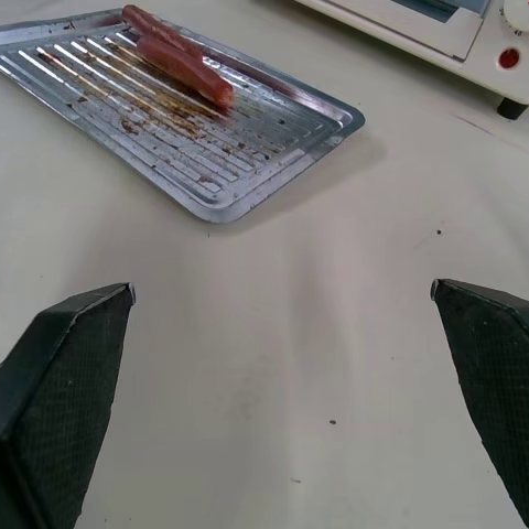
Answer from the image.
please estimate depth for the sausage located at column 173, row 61 about 29.2 cm
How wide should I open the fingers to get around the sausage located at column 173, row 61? about 1.7 cm
